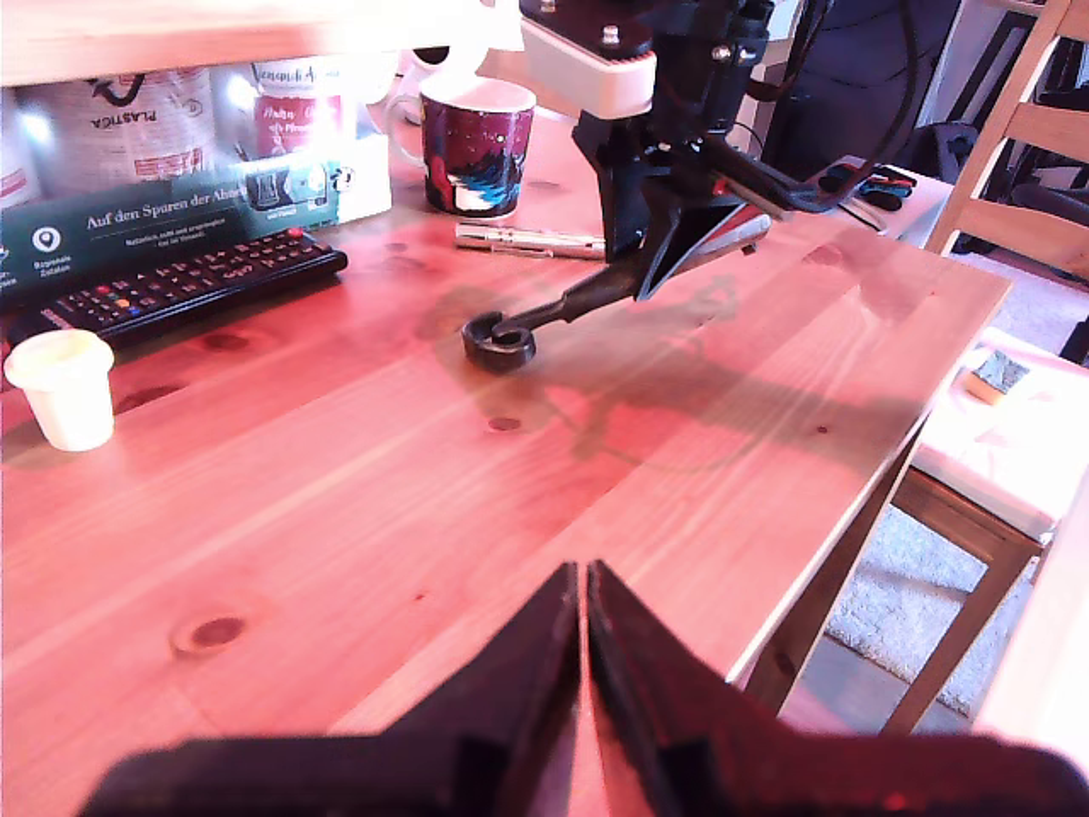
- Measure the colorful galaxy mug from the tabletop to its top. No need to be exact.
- 3 in
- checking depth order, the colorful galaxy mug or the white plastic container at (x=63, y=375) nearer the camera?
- the white plastic container
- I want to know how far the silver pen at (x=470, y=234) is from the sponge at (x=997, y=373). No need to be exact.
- 27 in
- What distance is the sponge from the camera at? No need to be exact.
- 36 in
